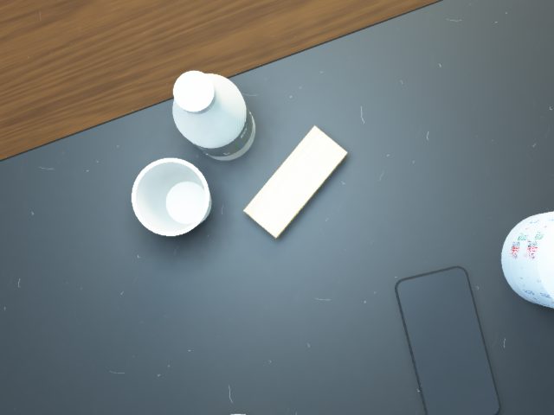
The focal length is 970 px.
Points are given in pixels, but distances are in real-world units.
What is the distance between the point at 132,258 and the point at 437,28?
0.371 meters

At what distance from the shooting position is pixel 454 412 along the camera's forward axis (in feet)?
2.995

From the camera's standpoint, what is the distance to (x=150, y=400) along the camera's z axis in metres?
0.934

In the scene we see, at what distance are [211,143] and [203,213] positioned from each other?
0.217 ft

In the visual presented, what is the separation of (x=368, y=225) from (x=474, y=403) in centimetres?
19.6

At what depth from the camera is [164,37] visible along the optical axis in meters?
1.732

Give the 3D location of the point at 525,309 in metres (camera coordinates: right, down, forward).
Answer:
(0.237, 0.097, 0.922)

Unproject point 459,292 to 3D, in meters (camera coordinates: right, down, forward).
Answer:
(0.173, 0.081, 0.918)

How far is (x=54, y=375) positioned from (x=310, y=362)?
9.81 inches

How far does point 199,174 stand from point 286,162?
11.0 cm

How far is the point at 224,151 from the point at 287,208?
89 millimetres

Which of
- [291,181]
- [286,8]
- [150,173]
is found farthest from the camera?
[286,8]

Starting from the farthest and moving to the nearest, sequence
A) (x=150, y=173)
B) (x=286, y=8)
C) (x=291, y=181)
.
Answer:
(x=286, y=8), (x=291, y=181), (x=150, y=173)

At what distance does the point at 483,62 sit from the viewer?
0.934 meters

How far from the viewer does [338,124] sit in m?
0.938

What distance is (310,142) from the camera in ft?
2.992

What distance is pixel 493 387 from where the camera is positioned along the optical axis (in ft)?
2.993

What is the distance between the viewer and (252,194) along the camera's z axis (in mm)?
939

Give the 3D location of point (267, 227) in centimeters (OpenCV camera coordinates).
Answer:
(-0.9, 1.9, 91.0)

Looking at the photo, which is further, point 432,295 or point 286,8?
point 286,8

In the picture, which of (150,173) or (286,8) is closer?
(150,173)

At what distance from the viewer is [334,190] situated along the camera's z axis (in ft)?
3.069

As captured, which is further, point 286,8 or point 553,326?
point 286,8
